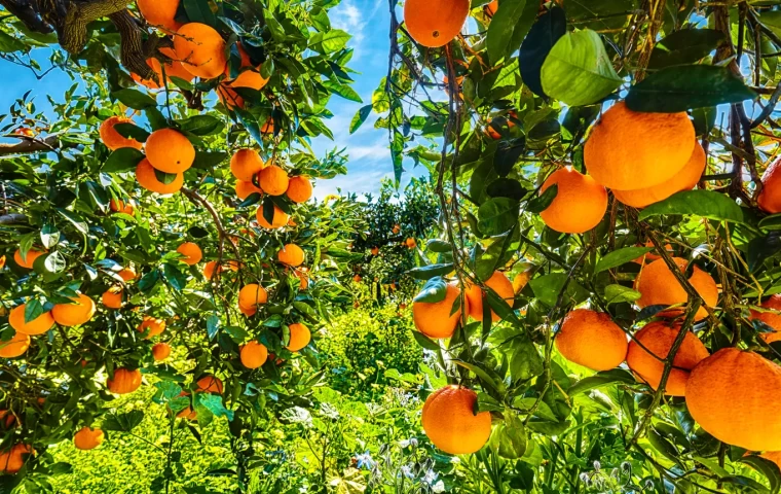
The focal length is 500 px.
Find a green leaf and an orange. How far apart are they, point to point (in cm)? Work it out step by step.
Green leaf: pixel (687, 89), depth ≈ 32.0 cm
Orange: pixel (637, 147), depth ≈ 36.5 cm
Difference across the image ≈ 3.1 cm
Depth difference = 36.5 - 32.0 = 4.5 cm
Distance = √(difference across the image² + depth difference²) = √(3.1² + 4.5²) = 5.5 cm
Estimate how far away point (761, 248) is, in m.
0.426
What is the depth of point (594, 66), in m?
0.322
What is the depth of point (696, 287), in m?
0.517
